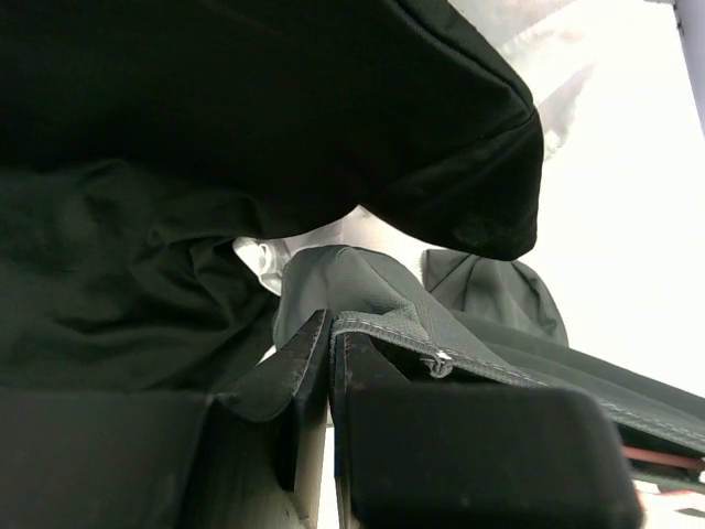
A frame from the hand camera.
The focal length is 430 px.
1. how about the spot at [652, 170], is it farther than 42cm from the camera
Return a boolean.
True
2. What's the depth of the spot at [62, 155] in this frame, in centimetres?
30.3cm or so.
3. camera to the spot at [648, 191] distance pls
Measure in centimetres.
It's about 55.5cm away.
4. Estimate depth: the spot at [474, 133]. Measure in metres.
0.198m from the camera.
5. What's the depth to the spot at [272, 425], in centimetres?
6.2cm, roughly.
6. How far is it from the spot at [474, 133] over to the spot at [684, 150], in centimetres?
About 56.8cm apart.
